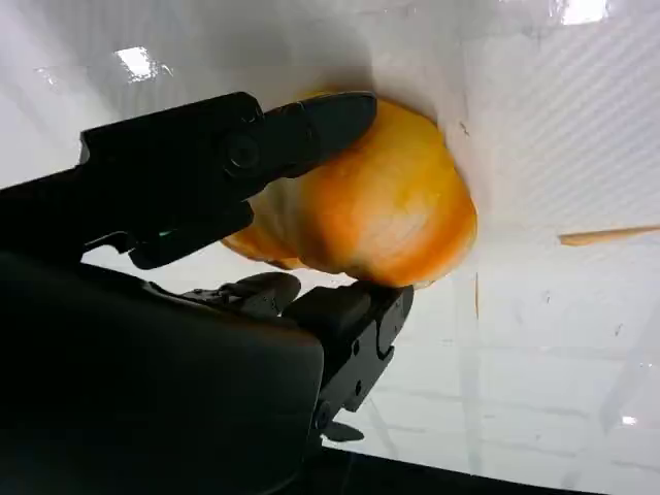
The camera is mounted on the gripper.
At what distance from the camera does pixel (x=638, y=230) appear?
~5.6 inches
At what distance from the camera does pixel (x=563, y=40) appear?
~4.2 inches
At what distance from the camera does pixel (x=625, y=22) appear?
~4.0 inches
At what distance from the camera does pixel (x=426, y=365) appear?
~10.6 inches
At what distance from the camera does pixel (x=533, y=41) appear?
~4.3 inches
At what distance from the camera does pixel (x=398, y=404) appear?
~13.2 inches
